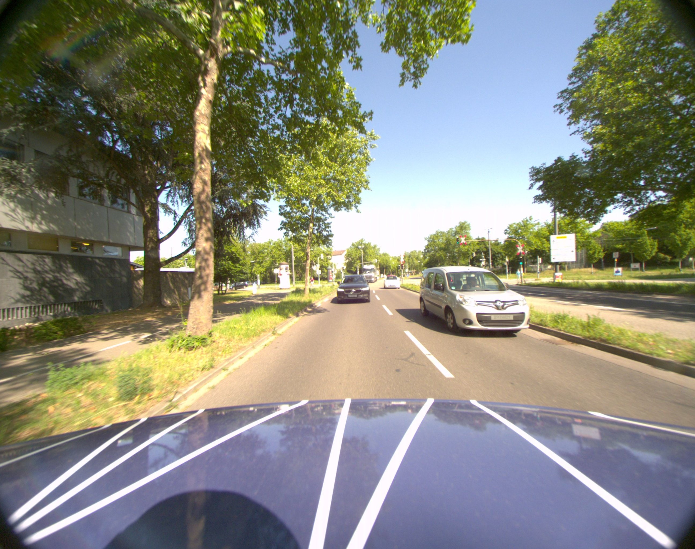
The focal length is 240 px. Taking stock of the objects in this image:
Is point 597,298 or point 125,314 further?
point 597,298

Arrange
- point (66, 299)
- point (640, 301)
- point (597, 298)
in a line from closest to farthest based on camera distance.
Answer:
point (66, 299)
point (640, 301)
point (597, 298)

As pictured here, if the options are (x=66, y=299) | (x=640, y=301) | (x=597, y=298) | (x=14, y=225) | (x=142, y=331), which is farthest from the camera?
(x=597, y=298)

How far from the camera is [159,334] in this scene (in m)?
7.88

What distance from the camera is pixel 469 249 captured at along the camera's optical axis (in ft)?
204

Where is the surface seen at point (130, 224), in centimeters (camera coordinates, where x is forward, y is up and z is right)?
(1418, 306, -1265)

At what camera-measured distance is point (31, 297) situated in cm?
1011

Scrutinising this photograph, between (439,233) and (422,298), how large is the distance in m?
72.5

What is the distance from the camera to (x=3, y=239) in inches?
373

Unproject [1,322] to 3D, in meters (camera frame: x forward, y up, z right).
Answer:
(9.25, -1.71, -13.17)

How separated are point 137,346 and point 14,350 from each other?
115 inches

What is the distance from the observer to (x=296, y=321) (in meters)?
9.27

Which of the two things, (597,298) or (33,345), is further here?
(597,298)

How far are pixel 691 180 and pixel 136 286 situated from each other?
32.5 metres

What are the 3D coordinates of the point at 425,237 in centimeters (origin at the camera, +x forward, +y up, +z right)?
(7642, 1228, 2411)

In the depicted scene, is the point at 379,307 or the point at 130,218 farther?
the point at 130,218

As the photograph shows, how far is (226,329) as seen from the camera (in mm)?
7407

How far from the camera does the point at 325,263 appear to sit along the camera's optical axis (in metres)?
75.8

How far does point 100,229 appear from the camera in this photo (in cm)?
1250

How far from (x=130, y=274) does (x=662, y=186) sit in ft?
110

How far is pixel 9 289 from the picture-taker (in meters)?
9.45

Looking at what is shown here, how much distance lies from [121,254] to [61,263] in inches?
120

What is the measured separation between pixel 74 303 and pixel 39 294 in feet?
4.36
